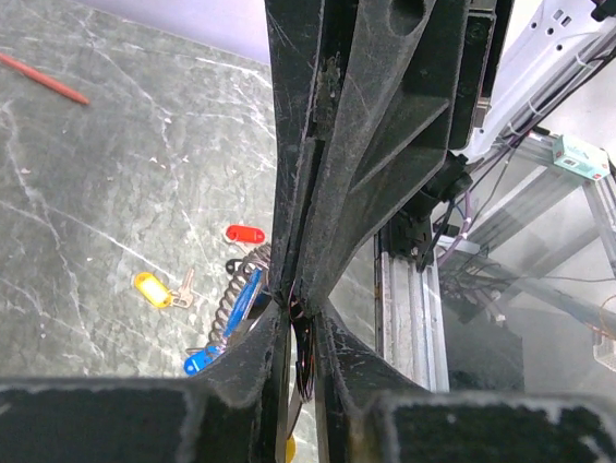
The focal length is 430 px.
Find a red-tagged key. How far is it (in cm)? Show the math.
Position in the image: (237, 233)
Edge pixels: (226, 234), (264, 234)
Apparent span = 264 - 226 = 38 px
Physical span ≈ 4.9 cm
Depth = focal length * physical span / apparent span = 430 * 4.9 / 38 = 55.4 cm
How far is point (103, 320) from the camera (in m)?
0.444
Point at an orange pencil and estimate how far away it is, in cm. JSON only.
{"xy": [23, 69], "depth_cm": 56.6}
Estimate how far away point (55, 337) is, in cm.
42.1
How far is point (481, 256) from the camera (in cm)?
104.8
